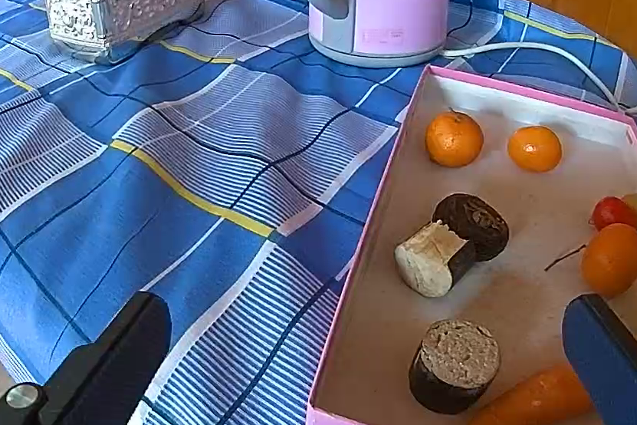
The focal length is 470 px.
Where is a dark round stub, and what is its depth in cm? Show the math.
Pixel: (461, 212)
Edge pixels: (445, 197), (502, 250)
Apparent span = √((502 − 445)² + (250 − 197)²) = 78 px
Real span ≈ 4.2 cm
Distance from the camera = focal length × real span / apparent span = 470 × 4.2 / 78 = 25.3 cm
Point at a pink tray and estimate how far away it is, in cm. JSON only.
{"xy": [362, 406], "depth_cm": 17.5}
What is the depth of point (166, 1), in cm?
47.7
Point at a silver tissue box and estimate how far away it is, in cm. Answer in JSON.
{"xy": [103, 8], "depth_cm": 40.0}
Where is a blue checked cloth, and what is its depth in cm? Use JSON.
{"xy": [209, 173], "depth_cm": 29.9}
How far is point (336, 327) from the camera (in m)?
0.18
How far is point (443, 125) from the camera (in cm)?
30.2
